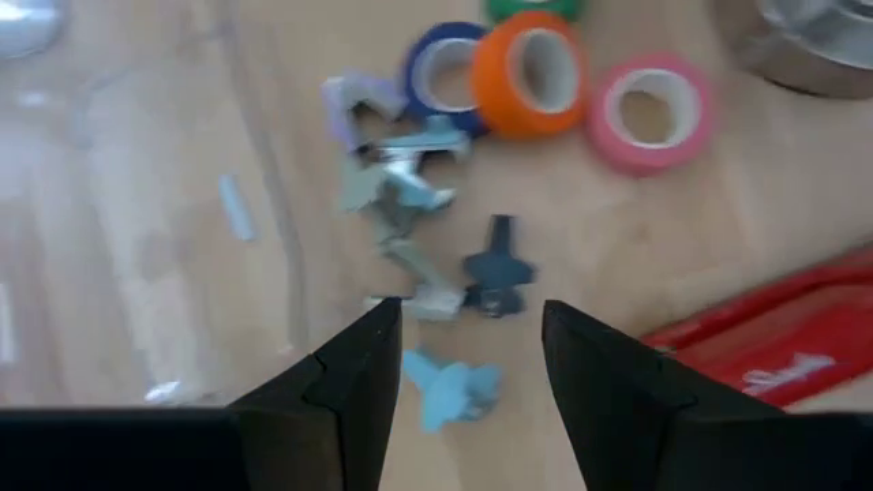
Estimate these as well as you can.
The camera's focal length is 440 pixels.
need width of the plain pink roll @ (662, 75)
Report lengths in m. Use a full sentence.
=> The span of the plain pink roll @ (662, 75) from edge to edge is 0.065m.
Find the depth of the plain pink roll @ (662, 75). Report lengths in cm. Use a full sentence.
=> The plain pink roll @ (662, 75) has a depth from the camera of 22.9cm.
